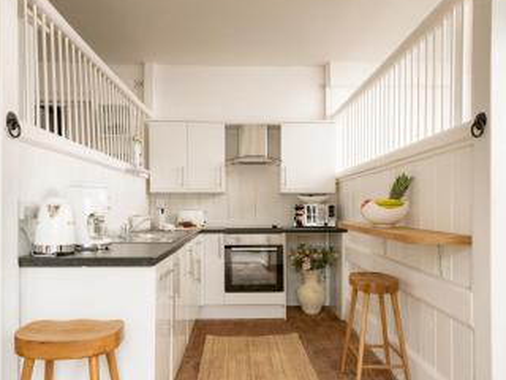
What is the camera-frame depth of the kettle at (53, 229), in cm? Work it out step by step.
Opposite edges: (53, 197), (53, 254)
Physical size parallel to the image plane ≈ 26.4 cm
Size in pixels = 254 − 197 = 57 px
Focal length ≈ 420 px
Distance = focal length × physical size ÷ size in pixels = 420 × 26.4 ÷ 57 = 194.5 cm
